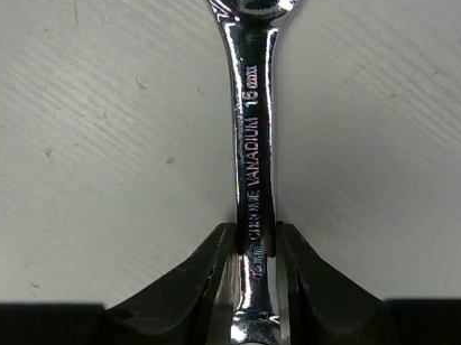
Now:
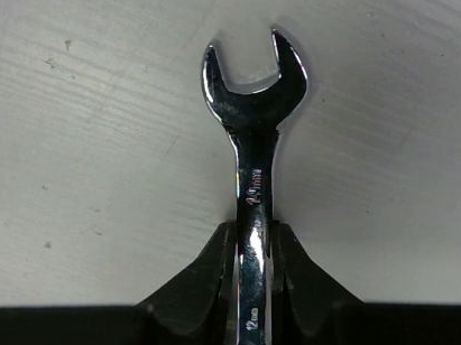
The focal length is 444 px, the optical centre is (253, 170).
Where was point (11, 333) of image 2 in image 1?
on the gripper
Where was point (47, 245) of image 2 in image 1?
[173, 160]
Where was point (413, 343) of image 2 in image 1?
on the gripper
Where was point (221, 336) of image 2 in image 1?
on the gripper
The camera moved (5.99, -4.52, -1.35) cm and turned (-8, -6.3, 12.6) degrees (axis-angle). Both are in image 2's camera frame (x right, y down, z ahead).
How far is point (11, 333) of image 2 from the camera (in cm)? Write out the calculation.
Same point in image 1: it moves with the camera, so can't triangulate
Estimated depth ≈ 3.3 cm
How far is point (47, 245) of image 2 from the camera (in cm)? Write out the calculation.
Same point in image 1: (173, 160)
Lens distortion: small
With the camera's turn undone = (173, 160) rotated by (8, 6.3, -12.6) degrees = (215, 111)
Shift in x = 215 - 47 = 168 px
Pixels from centre = 215 - 253 = -38 px
Depth = (focal length · move right - pixels from centre · move ahead) / shift = (444 · 5.99 - (-38) · (-1.35)) / 168 = (2659.56 - 51.3) / 168 = 2608.26 / 168 = 15.5 cm
